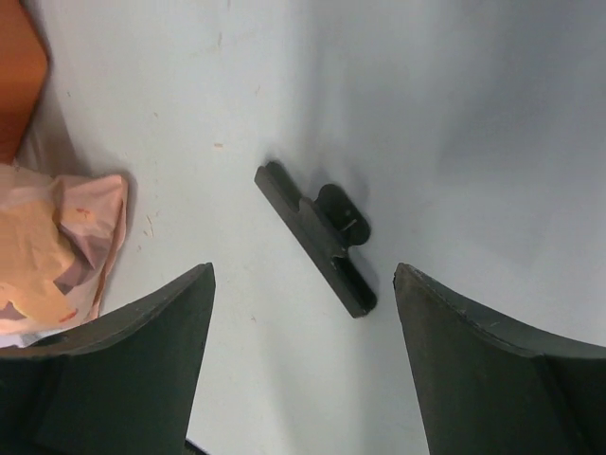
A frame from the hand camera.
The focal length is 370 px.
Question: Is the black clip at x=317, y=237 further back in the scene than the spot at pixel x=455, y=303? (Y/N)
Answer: Y.

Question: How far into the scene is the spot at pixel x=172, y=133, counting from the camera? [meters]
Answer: 0.257 m.

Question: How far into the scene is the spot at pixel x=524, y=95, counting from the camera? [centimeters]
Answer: 13.2 cm.

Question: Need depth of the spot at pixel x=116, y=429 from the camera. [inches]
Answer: 3.0 in.

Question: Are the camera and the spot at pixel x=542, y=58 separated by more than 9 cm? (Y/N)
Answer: Y.

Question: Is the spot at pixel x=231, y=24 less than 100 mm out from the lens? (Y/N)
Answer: N.

